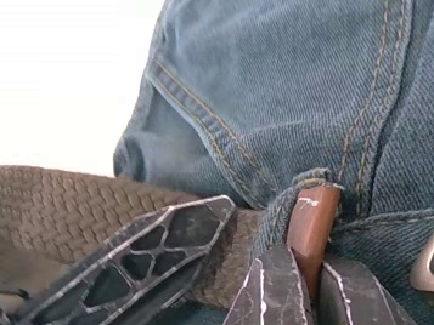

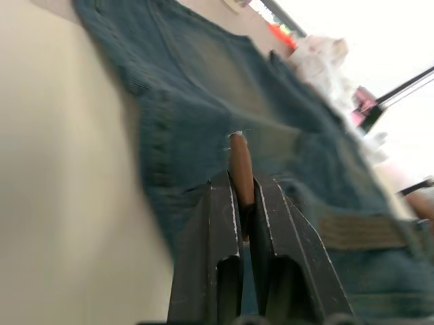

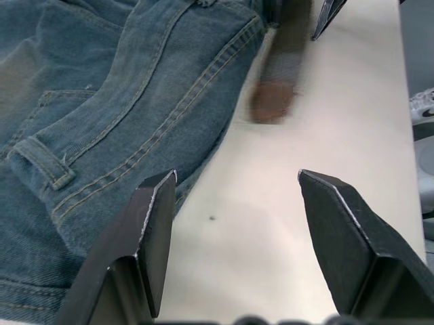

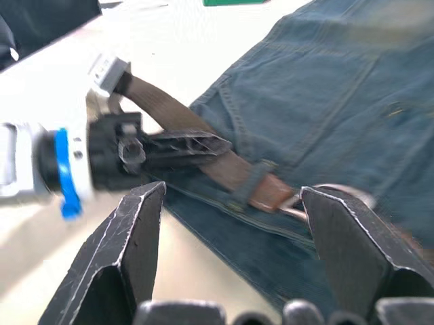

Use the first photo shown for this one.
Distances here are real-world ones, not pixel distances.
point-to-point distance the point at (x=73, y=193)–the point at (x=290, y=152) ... 0.08 metres
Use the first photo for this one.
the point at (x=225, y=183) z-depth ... 0.17 metres
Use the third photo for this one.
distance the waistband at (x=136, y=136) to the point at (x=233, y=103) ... 0.07 metres
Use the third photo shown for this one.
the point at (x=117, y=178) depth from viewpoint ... 0.15 metres
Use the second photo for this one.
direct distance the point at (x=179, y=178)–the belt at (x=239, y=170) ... 0.07 metres
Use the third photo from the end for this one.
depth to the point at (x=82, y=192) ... 0.11 metres
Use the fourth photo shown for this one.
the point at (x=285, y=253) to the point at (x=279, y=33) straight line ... 0.32 metres
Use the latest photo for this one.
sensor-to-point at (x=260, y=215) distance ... 0.19 metres
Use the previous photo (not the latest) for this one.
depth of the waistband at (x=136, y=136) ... 0.17 metres
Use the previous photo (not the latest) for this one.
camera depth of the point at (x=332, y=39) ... 0.24 metres
